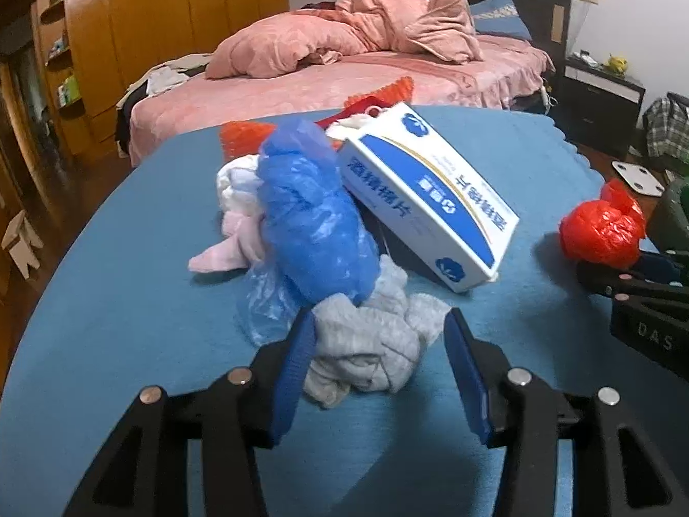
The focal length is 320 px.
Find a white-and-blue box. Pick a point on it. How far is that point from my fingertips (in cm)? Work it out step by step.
Where the fingertips would meet: pixel (382, 324), depth ≈ 13.1 cm
White-and-blue box: pixel (427, 196), depth ≈ 15.6 cm
Ahead = object depth - fingertip depth = 15.6 - 13.1 = 2.5 cm
Right of the fingertips ≈ 2.3 cm
Down from the fingertips ≈ -5.7 cm
Straight-line distance = sqrt(ahead^2 + right^2 + down^2) = sqrt(2.5^2 + 2.3^2 + (-5.7)^2) = 6.6 cm
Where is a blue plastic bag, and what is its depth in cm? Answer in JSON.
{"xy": [309, 217], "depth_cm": 13.6}
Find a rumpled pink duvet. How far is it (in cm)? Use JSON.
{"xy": [330, 37], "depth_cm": 89.9}
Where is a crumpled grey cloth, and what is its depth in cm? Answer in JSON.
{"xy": [371, 345], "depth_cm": 12.2}
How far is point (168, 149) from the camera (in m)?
0.38
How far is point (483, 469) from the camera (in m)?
0.10
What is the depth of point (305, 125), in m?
0.15
